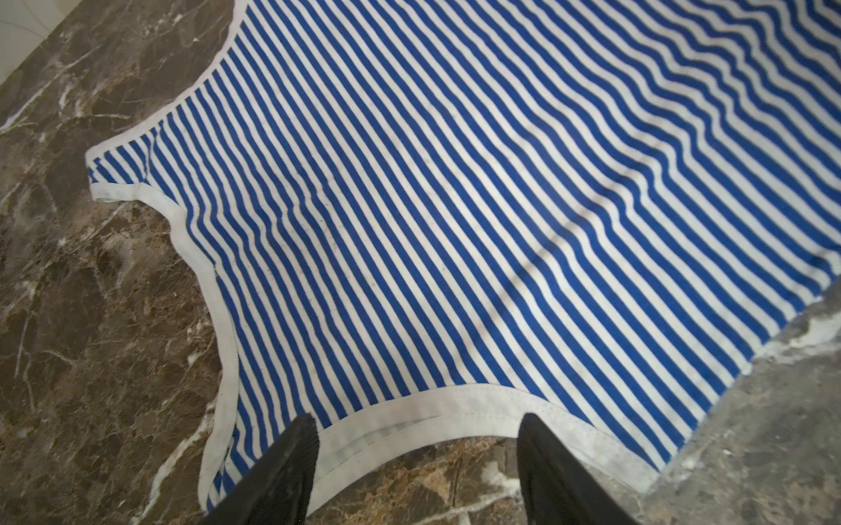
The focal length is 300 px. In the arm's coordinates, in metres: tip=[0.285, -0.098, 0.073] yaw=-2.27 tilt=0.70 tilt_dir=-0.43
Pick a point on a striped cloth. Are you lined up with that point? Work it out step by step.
Striped cloth: at (497, 208)
Where the gripper would land if it went straight down: (443, 387)
Offset right in the picture: about 0.033 m
Offset up in the picture: about 0.092 m
Picture right, in the arm's axes = (cos(yaw), sin(yaw)) = (cos(-2.27), sin(-2.27)) = (-0.644, -0.765)
Picture up, in the arm's axes = (-sin(yaw), cos(yaw)) = (0.765, -0.644)
Move = offset right * picture right + offset up * picture up = 0.033 * (-0.644, -0.765) + 0.092 * (0.765, -0.644) = (0.049, -0.084) m
Goal = tip + move = (0.285, -0.098) + (0.049, -0.084) = (0.334, -0.182) m
Distance to move = sqrt(0.049^2 + (-0.084)^2) = 0.097 m
Lined up (within 0.02 m)? 0.097 >= 0.02, so no
